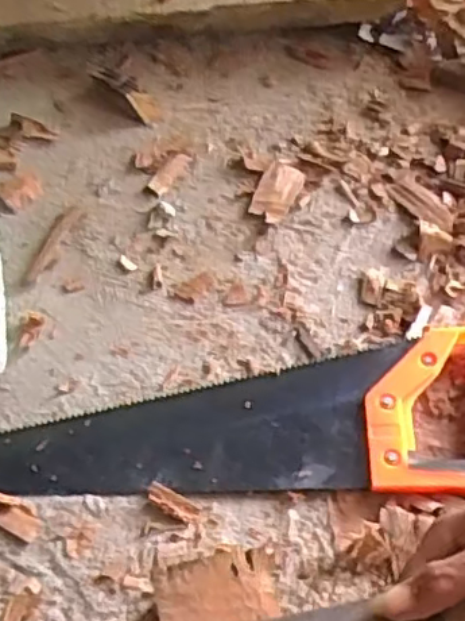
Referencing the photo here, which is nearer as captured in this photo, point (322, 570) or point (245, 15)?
point (322, 570)

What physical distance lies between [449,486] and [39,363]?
0.286 metres

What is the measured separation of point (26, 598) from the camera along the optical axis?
0.451m

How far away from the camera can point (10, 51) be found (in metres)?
0.681

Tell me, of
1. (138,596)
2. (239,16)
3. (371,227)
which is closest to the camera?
(138,596)

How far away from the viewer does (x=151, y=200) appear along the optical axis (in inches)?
24.09

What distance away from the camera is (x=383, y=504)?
0.484 m

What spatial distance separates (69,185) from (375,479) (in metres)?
0.328

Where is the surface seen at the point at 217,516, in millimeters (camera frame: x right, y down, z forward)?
(-9, 130, 482)

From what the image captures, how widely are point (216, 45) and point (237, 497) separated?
1.361 feet

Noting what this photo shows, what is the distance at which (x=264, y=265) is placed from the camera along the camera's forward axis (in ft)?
1.916

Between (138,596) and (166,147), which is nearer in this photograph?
(138,596)

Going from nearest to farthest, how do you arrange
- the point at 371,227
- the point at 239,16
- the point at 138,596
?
the point at 138,596
the point at 371,227
the point at 239,16

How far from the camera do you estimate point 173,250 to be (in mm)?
587

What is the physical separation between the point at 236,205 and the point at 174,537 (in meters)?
0.264

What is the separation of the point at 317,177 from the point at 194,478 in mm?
270

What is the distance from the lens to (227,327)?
55.4cm

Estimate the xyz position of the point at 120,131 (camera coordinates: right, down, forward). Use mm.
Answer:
(-91, -146, 646)

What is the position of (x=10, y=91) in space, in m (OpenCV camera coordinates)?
(-0.186, -0.182, 0.663)

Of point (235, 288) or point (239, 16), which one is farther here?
point (239, 16)

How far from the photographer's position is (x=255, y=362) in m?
0.541

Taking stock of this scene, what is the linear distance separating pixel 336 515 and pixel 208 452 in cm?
9.2

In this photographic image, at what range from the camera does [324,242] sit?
0.599m
